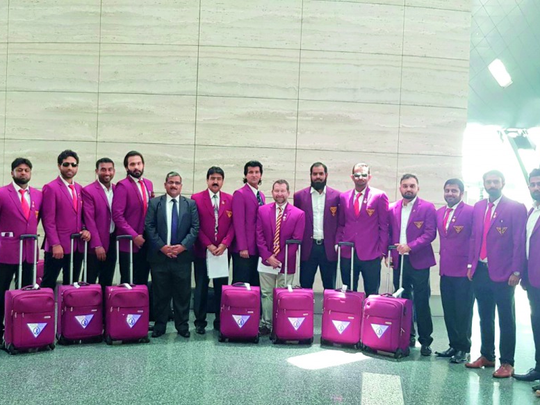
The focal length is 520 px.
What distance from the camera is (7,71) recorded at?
6552 millimetres

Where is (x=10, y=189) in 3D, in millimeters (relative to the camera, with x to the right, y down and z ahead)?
(-2349, -120, 4491)

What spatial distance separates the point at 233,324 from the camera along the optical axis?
193 inches

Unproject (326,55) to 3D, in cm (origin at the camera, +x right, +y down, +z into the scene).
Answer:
(72, -189, 681)

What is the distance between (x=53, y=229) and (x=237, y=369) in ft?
7.00

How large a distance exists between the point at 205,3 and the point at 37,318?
14.4ft

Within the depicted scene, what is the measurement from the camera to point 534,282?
3.97 m

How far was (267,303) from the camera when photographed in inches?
213

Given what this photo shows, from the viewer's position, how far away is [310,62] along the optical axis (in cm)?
679

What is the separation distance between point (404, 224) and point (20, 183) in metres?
3.63

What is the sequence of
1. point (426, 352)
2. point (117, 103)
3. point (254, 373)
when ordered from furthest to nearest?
1. point (117, 103)
2. point (426, 352)
3. point (254, 373)

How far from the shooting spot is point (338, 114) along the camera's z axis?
22.4ft

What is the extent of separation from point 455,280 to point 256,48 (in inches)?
148

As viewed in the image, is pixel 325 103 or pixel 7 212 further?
pixel 325 103

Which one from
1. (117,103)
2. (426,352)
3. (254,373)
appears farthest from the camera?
(117,103)

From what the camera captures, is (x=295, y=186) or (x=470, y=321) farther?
(x=295, y=186)

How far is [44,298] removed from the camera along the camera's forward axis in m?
4.27

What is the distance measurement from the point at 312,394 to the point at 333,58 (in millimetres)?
4564

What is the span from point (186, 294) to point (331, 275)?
1508 millimetres

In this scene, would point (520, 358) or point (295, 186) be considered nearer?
point (520, 358)

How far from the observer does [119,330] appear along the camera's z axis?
466 centimetres

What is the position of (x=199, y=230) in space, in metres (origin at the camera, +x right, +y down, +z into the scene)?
(-0.72, 0.29, 5.29)

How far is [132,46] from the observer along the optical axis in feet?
21.7
